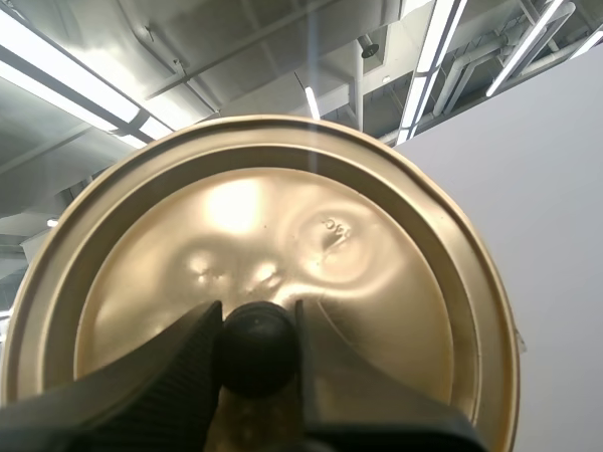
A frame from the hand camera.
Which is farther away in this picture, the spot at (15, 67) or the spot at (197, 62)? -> The spot at (197, 62).
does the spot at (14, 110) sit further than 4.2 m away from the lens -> No.
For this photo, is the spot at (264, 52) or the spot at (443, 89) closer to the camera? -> The spot at (264, 52).
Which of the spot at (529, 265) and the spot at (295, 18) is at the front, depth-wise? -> The spot at (529, 265).
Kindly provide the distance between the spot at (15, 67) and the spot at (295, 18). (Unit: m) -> 1.4 m.
